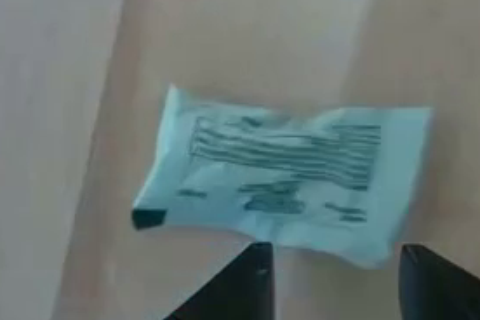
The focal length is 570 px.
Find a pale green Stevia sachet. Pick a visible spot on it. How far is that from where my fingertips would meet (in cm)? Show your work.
Where the fingertips would meet: pixel (340, 269), depth ≈ 11.0 cm
Pale green Stevia sachet: pixel (301, 181), depth ≈ 11.5 cm
Forward = object depth − fingertip depth = 11.5 − 11.0 = 0.5 cm
Right of the fingertips ≈ -0.7 cm
Down from the fingertips ≈ -1.7 cm
Total distance = √(forward² + right² + down²) = √(0.5² + (-0.7)² + (-1.7)²) = 1.9 cm
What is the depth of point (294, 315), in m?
0.12
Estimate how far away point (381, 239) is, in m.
0.12
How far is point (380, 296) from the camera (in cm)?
12.6
